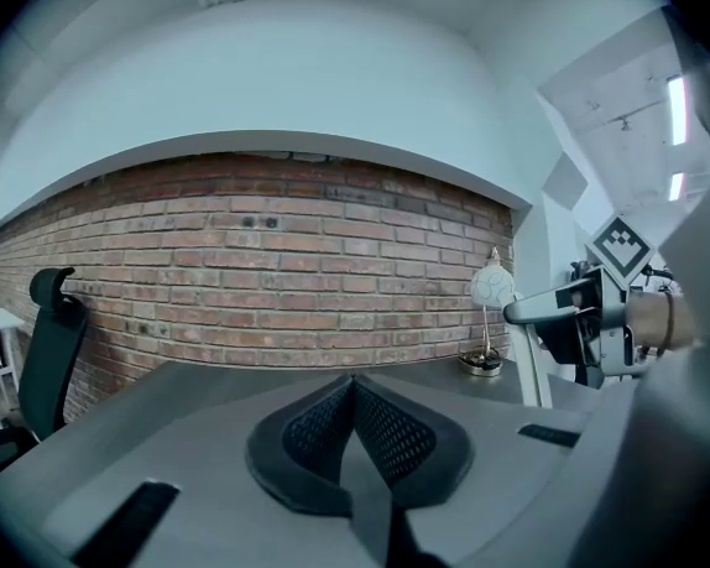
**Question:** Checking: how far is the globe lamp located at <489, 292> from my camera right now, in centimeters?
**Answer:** The distance from the camera to the globe lamp located at <489, 292> is 45.2 centimeters.

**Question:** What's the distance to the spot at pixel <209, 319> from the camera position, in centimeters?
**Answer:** Seen from the camera, the spot at pixel <209, 319> lies at a depth of 47.4 centimeters.

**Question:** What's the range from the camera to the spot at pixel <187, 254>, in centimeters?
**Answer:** In this image, the depth of the spot at pixel <187, 254> is roughly 45.6 centimeters.

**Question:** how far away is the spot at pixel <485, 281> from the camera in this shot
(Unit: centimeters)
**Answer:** Measured from the camera, the spot at pixel <485, 281> is 46.2 centimeters away.

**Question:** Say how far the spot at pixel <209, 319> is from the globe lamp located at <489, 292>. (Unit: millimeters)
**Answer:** Measured point to point, the spot at pixel <209, 319> and the globe lamp located at <489, 292> are 812 millimeters apart.

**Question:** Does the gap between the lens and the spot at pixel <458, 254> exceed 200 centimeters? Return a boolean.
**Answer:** false

